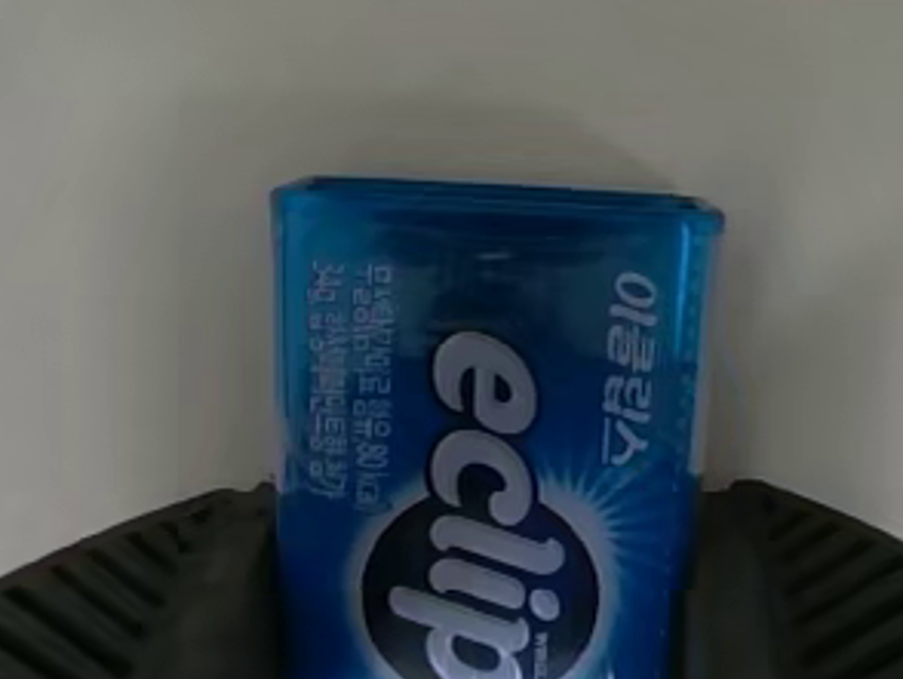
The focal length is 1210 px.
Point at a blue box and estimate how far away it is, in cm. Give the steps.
Position in the image: (486, 342)
Edges: (281, 571), (677, 590)
Apparent size = sqrt((677 - 281)^2 + (590 - 571)^2) = 396 px
True size ≈ 3.5 cm
Depth = focal length * true size / apparent size = 1210 * 3.5 / 396 = 10.7 cm
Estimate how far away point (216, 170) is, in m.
0.120
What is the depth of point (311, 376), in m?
0.101
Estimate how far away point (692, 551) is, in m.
0.107
